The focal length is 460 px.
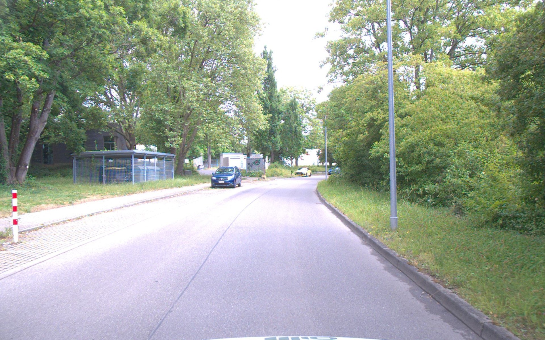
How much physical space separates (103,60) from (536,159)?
18.2 m

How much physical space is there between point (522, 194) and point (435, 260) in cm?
429

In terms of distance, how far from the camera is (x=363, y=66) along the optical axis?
23450 mm

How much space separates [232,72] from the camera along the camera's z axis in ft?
155

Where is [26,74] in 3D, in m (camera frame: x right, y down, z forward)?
(-9.77, -3.45, 17.85)

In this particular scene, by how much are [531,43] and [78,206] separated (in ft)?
51.6

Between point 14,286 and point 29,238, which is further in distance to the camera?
point 29,238

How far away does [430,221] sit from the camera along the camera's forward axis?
10460 mm

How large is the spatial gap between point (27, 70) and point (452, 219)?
48.4 ft

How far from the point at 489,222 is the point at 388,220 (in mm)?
2281

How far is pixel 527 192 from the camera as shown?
9.67m

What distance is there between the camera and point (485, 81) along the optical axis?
418 inches

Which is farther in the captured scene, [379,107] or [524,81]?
[379,107]

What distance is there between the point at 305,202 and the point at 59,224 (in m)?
11.6

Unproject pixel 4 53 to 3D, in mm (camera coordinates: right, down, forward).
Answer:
(-9703, -3855, 16295)

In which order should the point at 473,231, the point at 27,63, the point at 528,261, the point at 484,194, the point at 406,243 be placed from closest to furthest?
the point at 528,261 → the point at 406,243 → the point at 473,231 → the point at 484,194 → the point at 27,63

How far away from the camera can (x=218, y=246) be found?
9010 mm

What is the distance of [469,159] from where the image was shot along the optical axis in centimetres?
1319

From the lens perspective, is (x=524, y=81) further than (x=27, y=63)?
No

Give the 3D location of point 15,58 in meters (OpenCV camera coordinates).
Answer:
(-9.01, -3.59, 15.79)

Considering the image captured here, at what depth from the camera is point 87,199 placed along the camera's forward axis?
766 inches

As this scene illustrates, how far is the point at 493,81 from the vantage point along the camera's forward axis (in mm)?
10484

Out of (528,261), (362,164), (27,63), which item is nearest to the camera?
(528,261)
